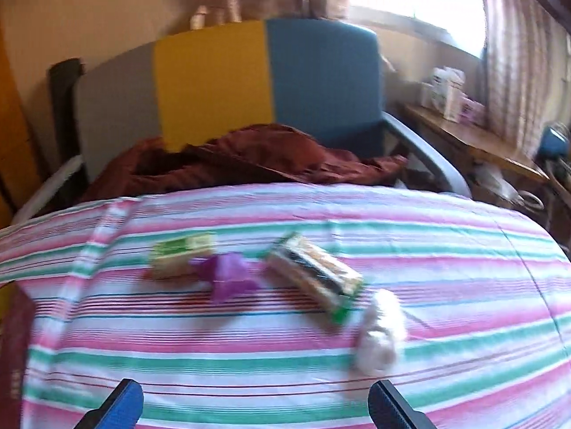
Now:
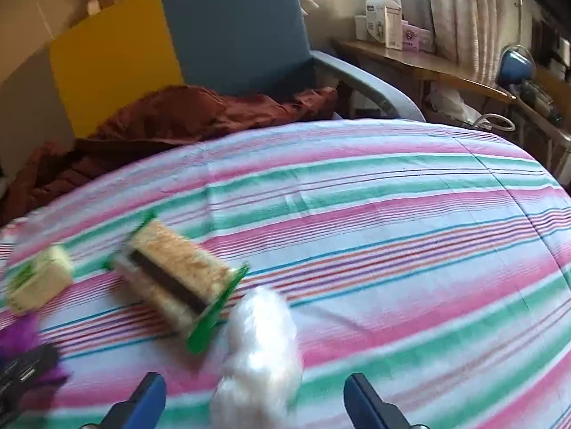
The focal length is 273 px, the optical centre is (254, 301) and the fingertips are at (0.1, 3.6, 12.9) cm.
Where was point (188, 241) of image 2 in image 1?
[328, 255]
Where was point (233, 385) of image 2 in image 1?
[379, 335]
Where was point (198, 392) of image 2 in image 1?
[337, 348]
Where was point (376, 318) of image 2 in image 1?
[436, 322]
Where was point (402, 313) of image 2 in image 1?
[450, 322]
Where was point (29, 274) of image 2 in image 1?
[182, 247]
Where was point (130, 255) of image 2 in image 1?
[288, 254]
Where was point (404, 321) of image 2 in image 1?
[451, 327]
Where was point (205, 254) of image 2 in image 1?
[344, 266]
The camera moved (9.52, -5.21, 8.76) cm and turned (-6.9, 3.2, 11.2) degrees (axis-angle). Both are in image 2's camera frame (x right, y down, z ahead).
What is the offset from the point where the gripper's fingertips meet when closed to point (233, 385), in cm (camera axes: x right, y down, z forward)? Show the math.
Match in image 1: (379, 335)
Lens distortion: too large to triangulate
Depth: about 11.3 cm
Right of the camera = (x - centre x) * depth / focal length = (233 - 254) * 11.3 / 273 = -0.9 cm
Down from the camera = (y - centre y) * depth / focal length = (385 - 301) * 11.3 / 273 = 3.5 cm
Offset = (right, down, depth) - fingertips = (-0.9, 3.5, 11.3) - (0.1, 3.6, 12.9) = (-1.0, -0.1, -1.6) cm
If I closed now, would that point be between the fingertips? yes
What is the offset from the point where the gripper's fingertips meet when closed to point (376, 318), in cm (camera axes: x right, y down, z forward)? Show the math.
Match in image 1: (436, 322)
Lens distortion: too large to triangulate
Depth: about 15.2 cm
Right of the camera: about 7.3 cm
Down from the camera: about 1.0 cm
Offset = (right, down, depth) - fingertips = (7.3, 1.0, 15.2) - (0.1, 3.6, 12.9) = (7.2, -2.6, 2.3) cm
If I closed now, would that point be between the fingertips? no
